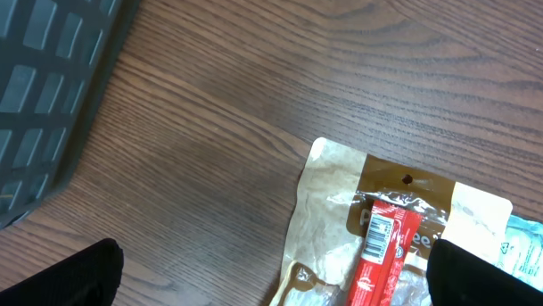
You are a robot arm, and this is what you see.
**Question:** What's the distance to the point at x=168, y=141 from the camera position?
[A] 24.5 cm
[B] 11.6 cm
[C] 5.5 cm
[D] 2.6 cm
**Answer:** [A] 24.5 cm

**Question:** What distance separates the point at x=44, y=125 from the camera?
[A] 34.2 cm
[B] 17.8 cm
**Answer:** [B] 17.8 cm

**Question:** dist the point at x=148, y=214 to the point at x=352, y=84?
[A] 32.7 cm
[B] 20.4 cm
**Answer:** [B] 20.4 cm

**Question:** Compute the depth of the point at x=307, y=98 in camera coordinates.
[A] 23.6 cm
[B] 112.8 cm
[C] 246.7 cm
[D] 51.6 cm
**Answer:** [A] 23.6 cm

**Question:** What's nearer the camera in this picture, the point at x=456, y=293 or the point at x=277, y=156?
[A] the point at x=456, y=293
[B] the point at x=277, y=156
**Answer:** [A] the point at x=456, y=293

